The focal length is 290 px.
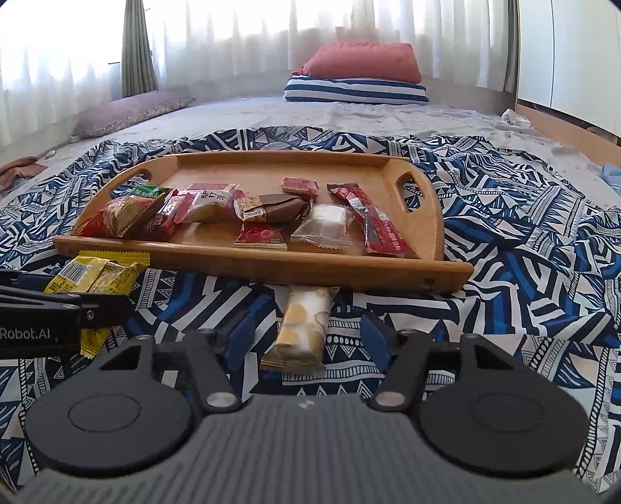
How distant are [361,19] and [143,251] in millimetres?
1666

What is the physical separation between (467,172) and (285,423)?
43.4 centimetres

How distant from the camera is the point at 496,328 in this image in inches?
5.92

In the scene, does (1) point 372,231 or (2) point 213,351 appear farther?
(1) point 372,231

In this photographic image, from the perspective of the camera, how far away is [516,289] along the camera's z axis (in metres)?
0.18

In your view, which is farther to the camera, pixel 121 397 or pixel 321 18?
pixel 321 18

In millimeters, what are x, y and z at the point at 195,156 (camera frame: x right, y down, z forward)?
(-171, -140, 405)

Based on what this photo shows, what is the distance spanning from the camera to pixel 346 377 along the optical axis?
0.14 meters

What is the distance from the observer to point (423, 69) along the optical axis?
128.1 centimetres

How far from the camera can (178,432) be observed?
0.04m

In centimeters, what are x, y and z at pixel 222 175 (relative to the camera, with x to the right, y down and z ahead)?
(-11.3, -9.6, 36.7)

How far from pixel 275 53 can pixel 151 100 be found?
2.422 feet

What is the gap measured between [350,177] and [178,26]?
5.858 feet

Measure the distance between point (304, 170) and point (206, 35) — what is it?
160.7 cm

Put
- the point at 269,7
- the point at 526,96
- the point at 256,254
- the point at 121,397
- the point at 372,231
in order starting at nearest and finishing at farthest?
the point at 121,397 < the point at 256,254 < the point at 372,231 < the point at 526,96 < the point at 269,7

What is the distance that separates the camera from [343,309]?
18.1 centimetres

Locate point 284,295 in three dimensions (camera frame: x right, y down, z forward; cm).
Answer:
(-1.5, 3.2, 19.1)

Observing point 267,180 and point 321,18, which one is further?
point 321,18

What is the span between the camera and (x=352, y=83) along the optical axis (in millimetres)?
1098

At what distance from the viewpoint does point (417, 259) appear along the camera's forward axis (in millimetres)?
181

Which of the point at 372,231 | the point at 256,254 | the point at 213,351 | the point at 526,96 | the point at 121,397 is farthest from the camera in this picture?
the point at 526,96

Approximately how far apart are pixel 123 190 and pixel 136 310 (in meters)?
0.21

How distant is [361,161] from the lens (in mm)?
382
